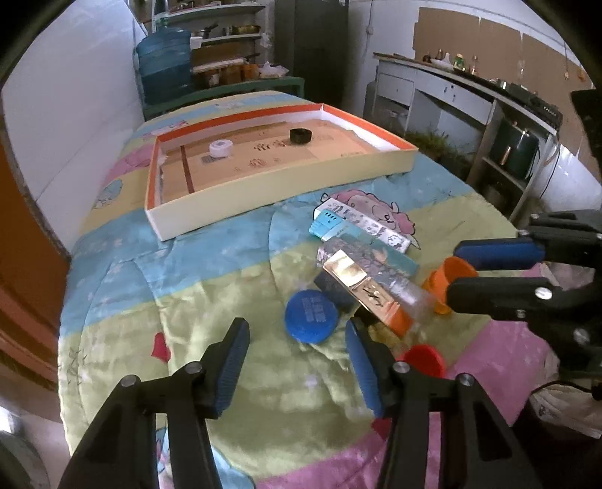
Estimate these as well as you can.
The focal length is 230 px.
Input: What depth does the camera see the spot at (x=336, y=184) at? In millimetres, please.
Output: 218
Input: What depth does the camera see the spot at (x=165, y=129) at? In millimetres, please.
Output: 403
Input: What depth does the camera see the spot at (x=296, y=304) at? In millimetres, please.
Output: 126
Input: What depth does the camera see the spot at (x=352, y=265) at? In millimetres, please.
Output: 130
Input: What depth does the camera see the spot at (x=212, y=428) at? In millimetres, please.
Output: 88
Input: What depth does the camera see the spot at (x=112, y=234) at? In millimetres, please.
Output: 174
